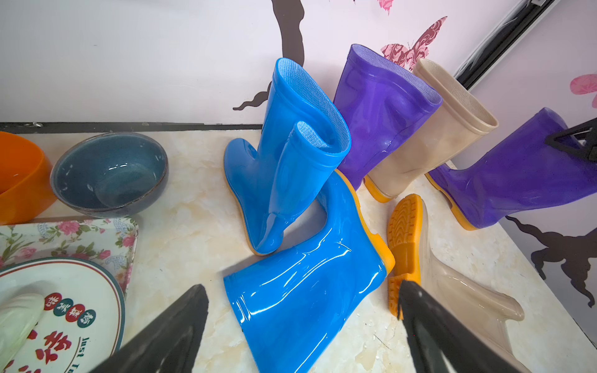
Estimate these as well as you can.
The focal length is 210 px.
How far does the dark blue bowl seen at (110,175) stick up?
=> Its top is 6.8 cm up.
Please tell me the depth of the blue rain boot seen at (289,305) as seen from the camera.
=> Around 32.2 cm.
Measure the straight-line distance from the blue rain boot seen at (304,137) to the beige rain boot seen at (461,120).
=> About 28.7 cm, straight-line.
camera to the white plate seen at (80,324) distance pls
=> It's roughly 26.0 cm from the lens.
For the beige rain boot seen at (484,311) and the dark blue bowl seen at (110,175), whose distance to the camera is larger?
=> It's the beige rain boot.
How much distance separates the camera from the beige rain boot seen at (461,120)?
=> The camera is 31.9 cm from the beige rain boot seen at (461,120).
